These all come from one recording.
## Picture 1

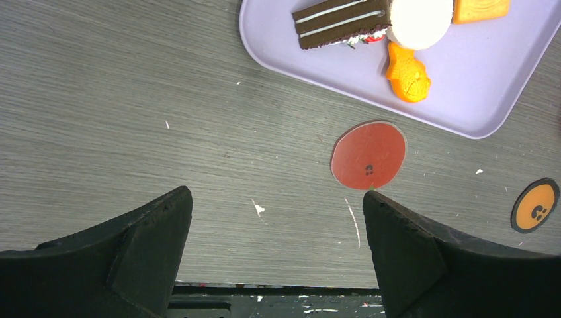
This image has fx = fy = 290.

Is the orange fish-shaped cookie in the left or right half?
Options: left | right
right

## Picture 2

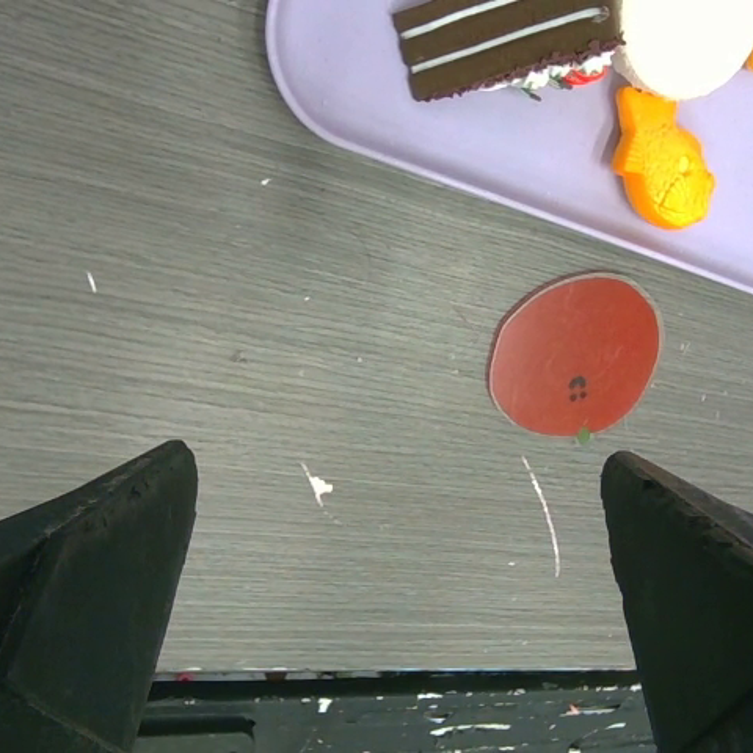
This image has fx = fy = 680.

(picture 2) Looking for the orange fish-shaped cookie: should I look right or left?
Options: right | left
right

